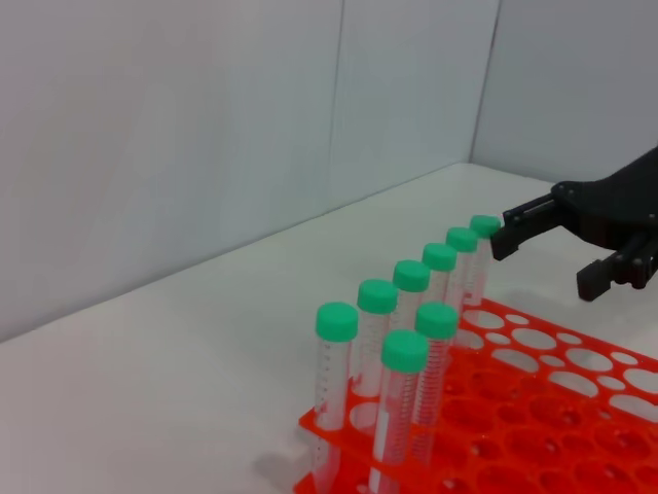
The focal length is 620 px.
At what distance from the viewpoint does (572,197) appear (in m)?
0.426

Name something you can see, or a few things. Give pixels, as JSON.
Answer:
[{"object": "clear test tubes", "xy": [331, 396]}]

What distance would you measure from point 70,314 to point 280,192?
24.5cm

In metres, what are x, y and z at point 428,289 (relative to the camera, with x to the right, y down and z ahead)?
(0.064, 0.024, 0.376)

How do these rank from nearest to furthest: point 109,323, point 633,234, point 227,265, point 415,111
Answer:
point 633,234, point 109,323, point 227,265, point 415,111

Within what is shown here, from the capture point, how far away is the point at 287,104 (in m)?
0.617

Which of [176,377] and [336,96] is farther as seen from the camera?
[336,96]

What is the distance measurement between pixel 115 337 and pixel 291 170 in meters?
0.271

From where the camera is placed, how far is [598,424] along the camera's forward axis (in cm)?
33.9

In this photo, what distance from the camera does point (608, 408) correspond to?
355mm

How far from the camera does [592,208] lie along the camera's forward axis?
416mm

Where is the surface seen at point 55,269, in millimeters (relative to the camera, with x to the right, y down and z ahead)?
(-201, 14, 477)

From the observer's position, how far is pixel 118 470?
34.8cm

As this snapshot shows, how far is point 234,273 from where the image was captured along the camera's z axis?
1.883 ft

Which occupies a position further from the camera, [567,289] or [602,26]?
[602,26]

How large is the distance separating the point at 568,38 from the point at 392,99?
0.968 ft

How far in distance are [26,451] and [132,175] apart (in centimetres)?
22.8

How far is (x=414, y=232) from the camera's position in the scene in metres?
0.708
